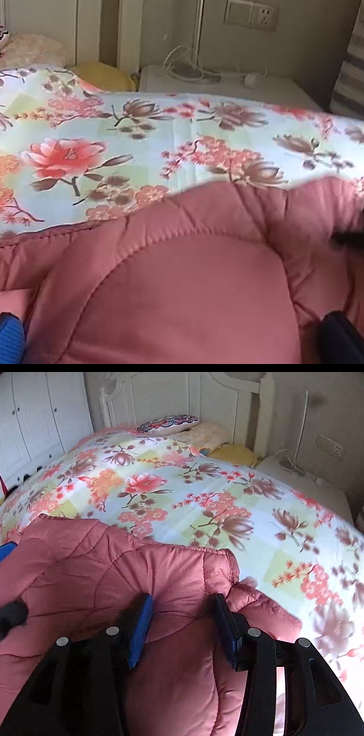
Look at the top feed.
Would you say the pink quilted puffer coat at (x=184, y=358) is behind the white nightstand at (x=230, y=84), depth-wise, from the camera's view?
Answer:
No.
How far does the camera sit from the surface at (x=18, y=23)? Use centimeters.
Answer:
98.5 cm.
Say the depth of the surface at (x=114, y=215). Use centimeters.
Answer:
27.7 cm.
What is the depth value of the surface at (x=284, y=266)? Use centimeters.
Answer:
12.3 cm.
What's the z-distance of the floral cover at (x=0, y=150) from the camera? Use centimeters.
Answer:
30.8 cm.
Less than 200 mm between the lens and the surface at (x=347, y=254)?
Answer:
Yes.
